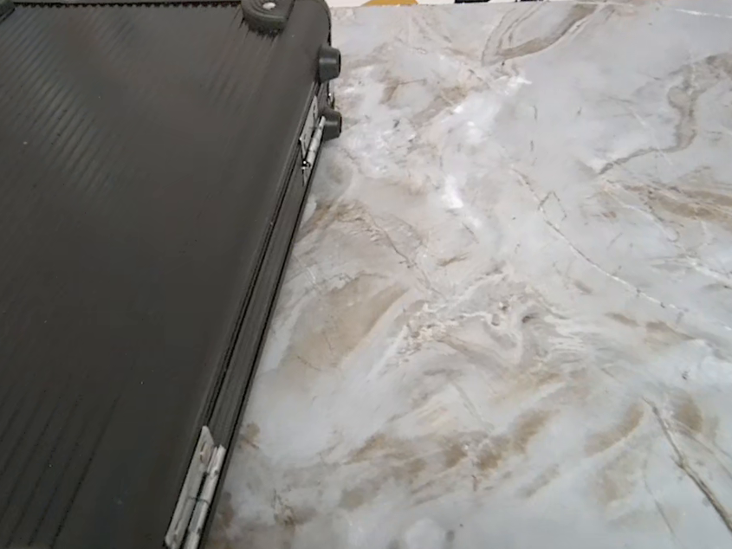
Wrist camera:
> Which one is less deep in the scene, the spot at (669, 170) or the spot at (421, 317)?
Should be the spot at (421, 317).
> Let me know the depth of the spot at (610, 177). Give it in mm.
About 292mm.
> Estimate the camera's range to the spot at (675, 231). Give it in mm.
The spot at (675, 231) sits about 269mm away.
> Which one's nearer, the spot at (445, 172) or the spot at (710, 393)?
That would be the spot at (710, 393).
> What's the z-distance of the spot at (28, 180) from the camera in mm?
I'd estimate 197mm.
> how far is it the spot at (710, 393) to the spot at (421, 317)
Give it in mm.
About 98mm apart.
> What distance separates the spot at (669, 170) from the spot at (28, 180) in mm?
Somewhere around 274mm.
